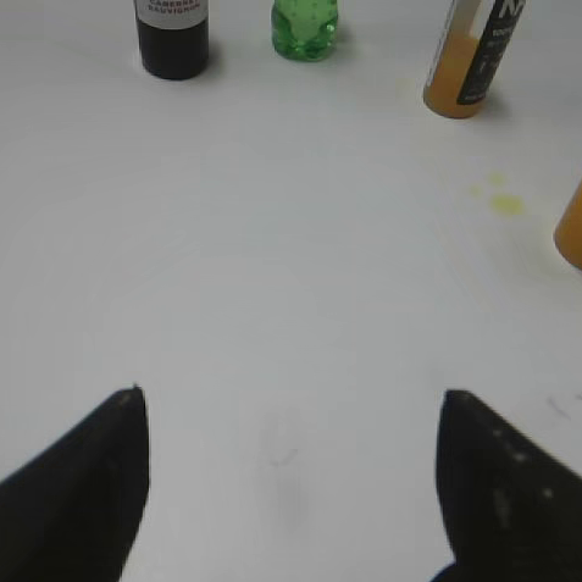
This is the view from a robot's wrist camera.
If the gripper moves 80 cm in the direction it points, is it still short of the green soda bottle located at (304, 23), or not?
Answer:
No.
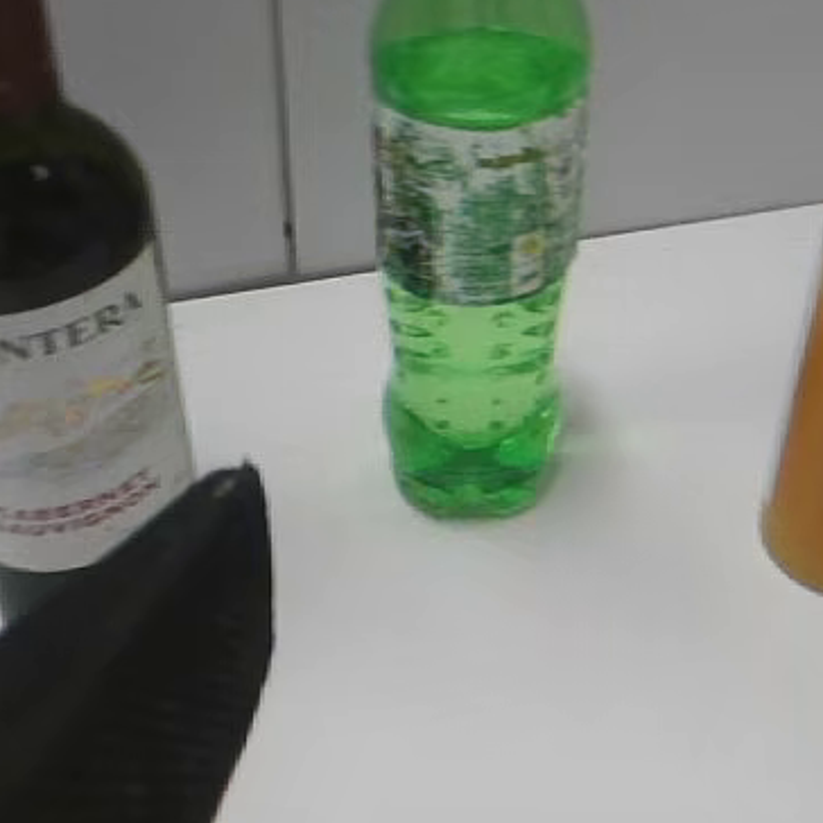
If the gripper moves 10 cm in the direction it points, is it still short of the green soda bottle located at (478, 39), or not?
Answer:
Yes.
